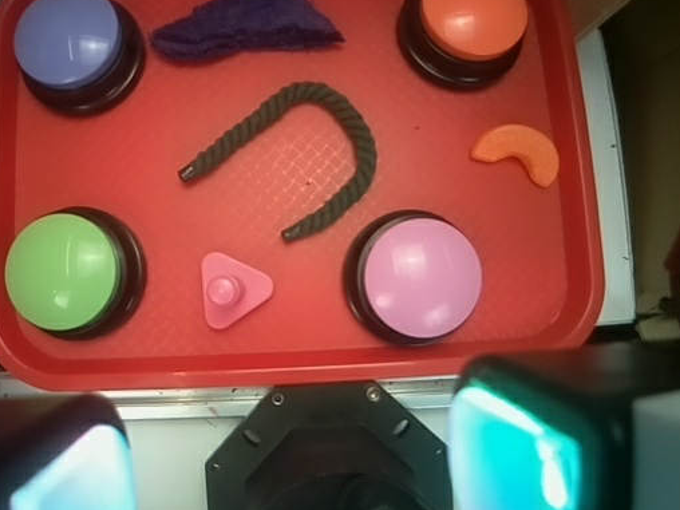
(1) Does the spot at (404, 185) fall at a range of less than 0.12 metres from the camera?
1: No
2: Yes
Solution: 1
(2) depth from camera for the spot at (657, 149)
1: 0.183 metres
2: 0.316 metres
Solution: 2
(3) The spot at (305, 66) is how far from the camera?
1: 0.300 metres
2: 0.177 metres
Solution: 1
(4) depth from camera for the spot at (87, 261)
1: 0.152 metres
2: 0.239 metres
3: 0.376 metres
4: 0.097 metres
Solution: 2
